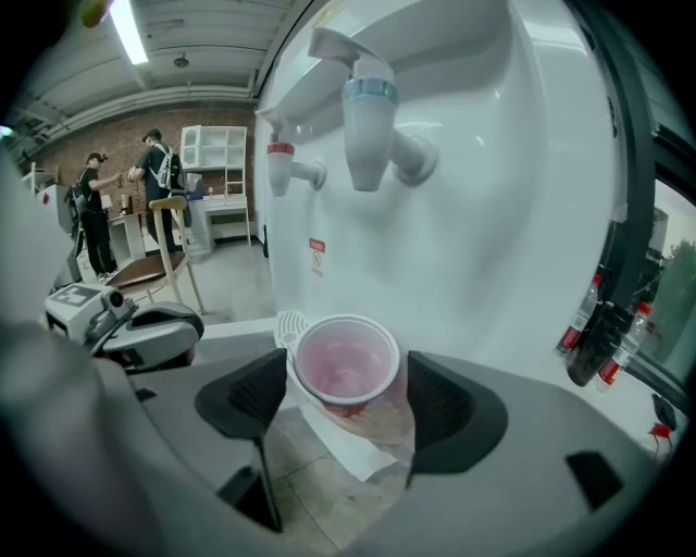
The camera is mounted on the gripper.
the red tap at x=286, y=163 camera depth = 124 millimetres
the spot at x=204, y=343 vs the spot at x=268, y=295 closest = the spot at x=204, y=343
how much farther the spot at x=287, y=404 is than the spot at x=384, y=259 = 285 millimetres
